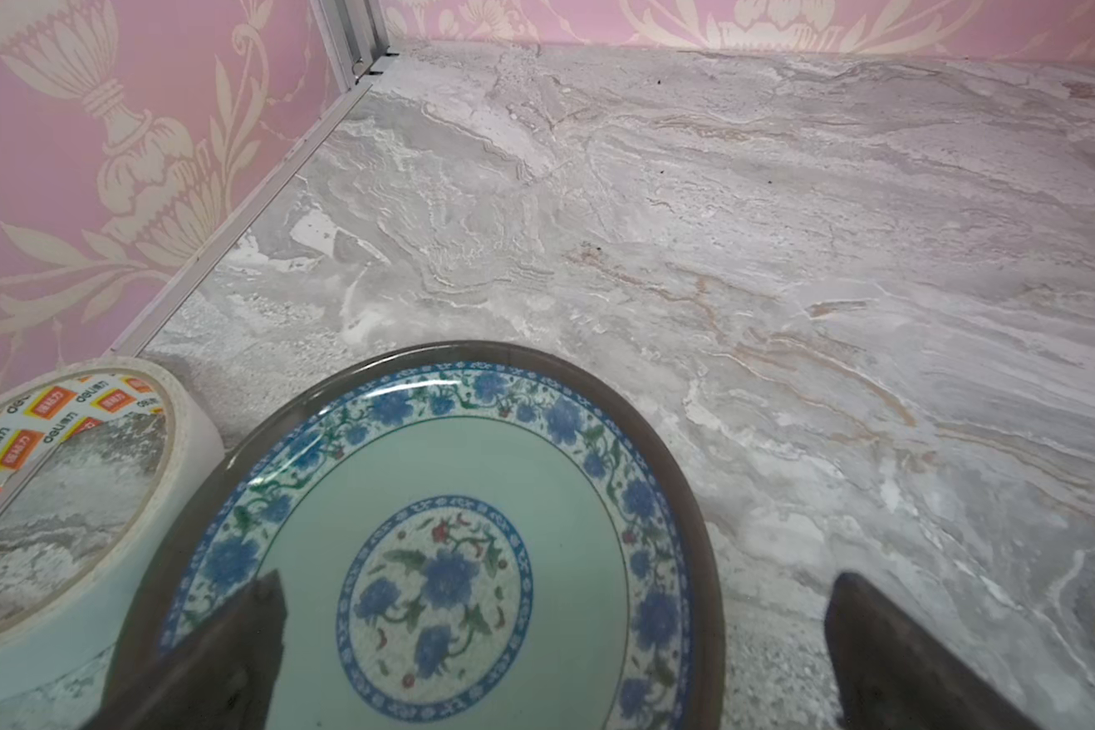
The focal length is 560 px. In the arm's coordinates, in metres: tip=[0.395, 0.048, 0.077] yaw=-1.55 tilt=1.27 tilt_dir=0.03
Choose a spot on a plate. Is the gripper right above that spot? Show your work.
Plate: pixel (463, 504)
Spot straight below the gripper: (561, 705)
Error right in the image: about -0.029 m
Error up in the image: about 0.050 m
Image right, in the arm's axes = (cos(yaw), sin(yaw)) = (cos(-1.55), sin(-1.55)) = (0.021, -1.000)
Image up, in the arm's axes = (-sin(yaw), cos(yaw)) = (1.000, 0.021)
Move = error right * image right + error up * image up = -0.029 * (0.021, -1.000) + 0.050 * (1.000, 0.021) = (0.049, 0.030) m
Goal = tip + move = (0.395, 0.048) + (0.049, 0.030) = (0.444, 0.078) m
Distance to move = sqrt(0.049^2 + 0.030^2) = 0.057 m
Lined up (within 0.02 m)? 0.057 >= 0.02, so no
